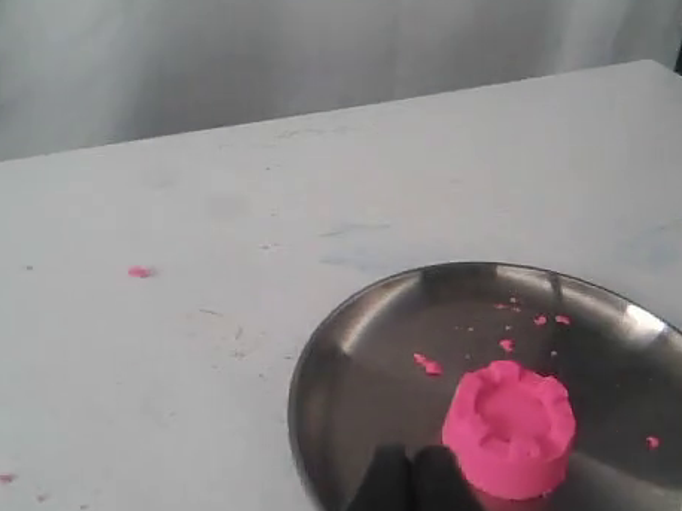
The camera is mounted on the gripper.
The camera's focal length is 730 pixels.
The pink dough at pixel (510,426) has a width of 5.9 centimeters.
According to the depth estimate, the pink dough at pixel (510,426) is 35.8 centimeters from the camera.
